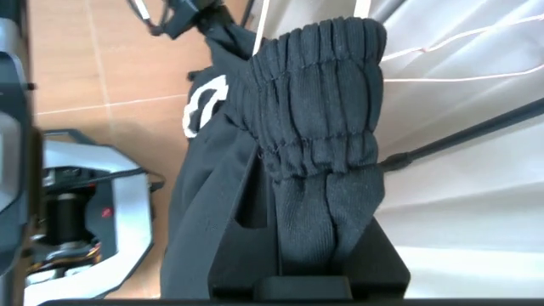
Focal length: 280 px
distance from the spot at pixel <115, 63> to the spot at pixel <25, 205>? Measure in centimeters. My estimate is 105.7 centimeters.
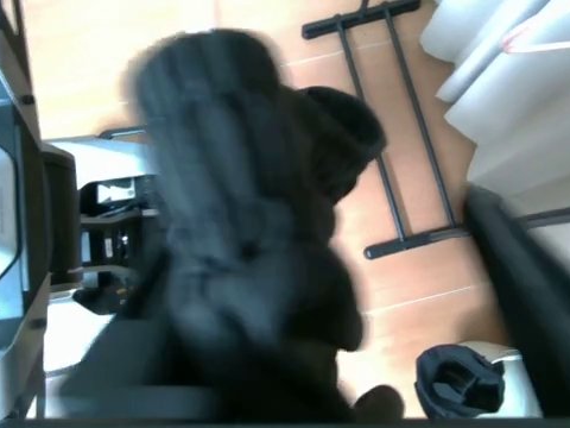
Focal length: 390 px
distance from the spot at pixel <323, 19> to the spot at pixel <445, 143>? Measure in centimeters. My estimate is 54.0 centimeters.
